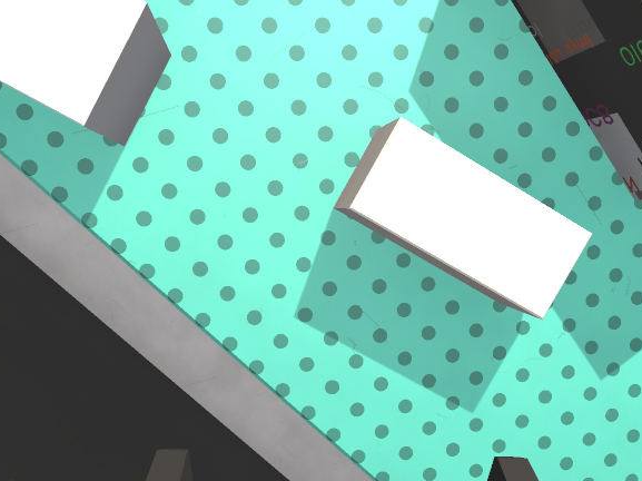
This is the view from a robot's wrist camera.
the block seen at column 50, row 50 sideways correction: left by 4 inches
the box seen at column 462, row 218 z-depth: 9 inches
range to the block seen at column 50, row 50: 7 inches
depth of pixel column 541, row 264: 10 inches
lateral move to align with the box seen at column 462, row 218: right by 2 inches
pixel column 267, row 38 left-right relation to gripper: left
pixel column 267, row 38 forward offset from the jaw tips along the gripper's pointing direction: 8 inches
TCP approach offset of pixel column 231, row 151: 7 inches
